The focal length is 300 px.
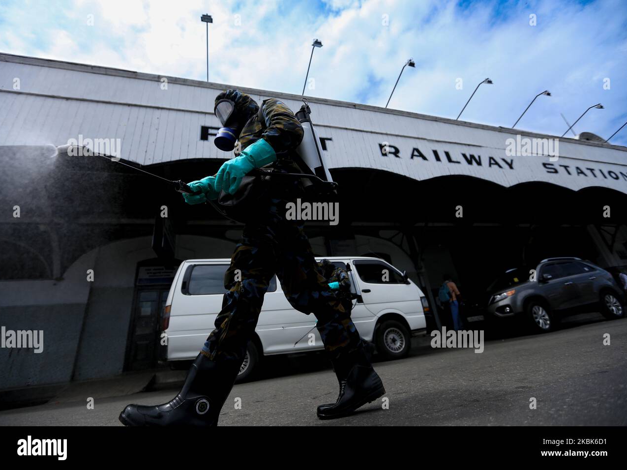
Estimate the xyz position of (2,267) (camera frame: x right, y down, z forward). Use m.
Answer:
(-6.94, 0.73, 6.75)

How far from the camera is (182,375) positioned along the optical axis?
5.62 meters

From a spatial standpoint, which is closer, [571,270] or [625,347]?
[625,347]

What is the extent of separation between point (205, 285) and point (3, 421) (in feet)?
7.97

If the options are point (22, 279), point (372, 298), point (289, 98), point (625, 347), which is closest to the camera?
point (625, 347)

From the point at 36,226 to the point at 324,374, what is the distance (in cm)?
718

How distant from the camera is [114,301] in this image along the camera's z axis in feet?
23.8

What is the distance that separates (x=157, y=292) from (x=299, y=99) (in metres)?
6.83

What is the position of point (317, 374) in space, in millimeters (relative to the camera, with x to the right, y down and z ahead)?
(54, 1910, 4141)

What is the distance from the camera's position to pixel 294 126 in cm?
148

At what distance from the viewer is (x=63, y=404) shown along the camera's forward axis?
4.03m

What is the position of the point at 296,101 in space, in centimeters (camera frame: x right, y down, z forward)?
(-52, -414, 937)

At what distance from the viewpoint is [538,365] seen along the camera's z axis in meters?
2.21

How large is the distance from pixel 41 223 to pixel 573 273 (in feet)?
38.7

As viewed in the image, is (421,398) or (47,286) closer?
(421,398)

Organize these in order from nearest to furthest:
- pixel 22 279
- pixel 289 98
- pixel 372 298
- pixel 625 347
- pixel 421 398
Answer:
pixel 421 398 → pixel 625 347 → pixel 372 298 → pixel 22 279 → pixel 289 98

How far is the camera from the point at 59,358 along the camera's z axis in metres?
6.48

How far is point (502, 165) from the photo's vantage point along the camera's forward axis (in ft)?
32.4

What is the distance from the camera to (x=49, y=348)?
650 cm

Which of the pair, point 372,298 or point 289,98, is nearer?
point 372,298

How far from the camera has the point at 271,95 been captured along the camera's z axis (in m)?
9.15

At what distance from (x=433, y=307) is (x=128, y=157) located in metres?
9.27

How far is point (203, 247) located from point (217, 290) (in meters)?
4.00
